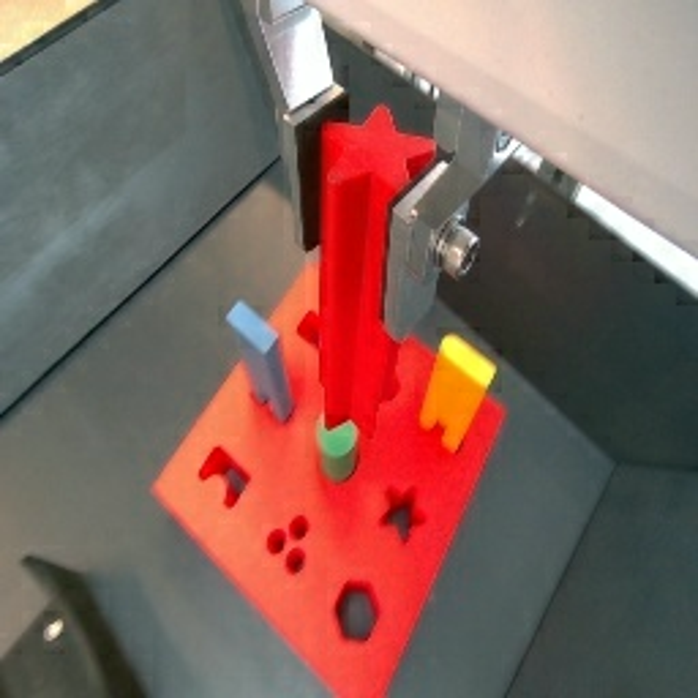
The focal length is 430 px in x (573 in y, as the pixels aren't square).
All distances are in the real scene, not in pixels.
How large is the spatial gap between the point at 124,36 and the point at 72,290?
0.227m

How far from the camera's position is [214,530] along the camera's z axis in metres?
0.359

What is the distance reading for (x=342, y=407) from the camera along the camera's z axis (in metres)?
0.192

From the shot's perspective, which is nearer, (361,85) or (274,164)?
(361,85)

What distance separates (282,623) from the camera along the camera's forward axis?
332 mm

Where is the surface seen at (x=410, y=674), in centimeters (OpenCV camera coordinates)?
(5.9, 20.9, 36.1)

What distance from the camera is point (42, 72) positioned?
0.450 m

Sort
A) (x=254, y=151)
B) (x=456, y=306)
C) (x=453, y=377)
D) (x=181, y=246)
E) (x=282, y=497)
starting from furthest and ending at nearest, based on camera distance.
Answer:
(x=254, y=151), (x=181, y=246), (x=456, y=306), (x=282, y=497), (x=453, y=377)

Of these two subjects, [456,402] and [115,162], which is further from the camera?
[115,162]

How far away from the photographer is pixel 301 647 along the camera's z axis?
32.5 cm

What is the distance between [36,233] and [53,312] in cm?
6.5

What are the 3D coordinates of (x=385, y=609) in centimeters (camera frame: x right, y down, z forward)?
(3.5, 15.4, 33.4)

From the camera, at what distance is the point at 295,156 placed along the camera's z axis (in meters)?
0.135

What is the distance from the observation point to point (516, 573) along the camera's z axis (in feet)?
1.276

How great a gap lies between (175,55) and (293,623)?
1.619 feet

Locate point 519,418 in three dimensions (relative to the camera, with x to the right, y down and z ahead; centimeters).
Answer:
(18.7, 5.5, 44.5)

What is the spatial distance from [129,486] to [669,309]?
1.588ft

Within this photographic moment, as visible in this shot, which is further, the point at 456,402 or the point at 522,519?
the point at 522,519

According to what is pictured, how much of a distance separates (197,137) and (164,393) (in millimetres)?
246

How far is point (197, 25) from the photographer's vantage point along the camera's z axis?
52.4 centimetres

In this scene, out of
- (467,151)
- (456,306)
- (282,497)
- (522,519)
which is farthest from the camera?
(456,306)

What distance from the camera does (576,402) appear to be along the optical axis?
421 mm

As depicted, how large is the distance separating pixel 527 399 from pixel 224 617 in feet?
1.122
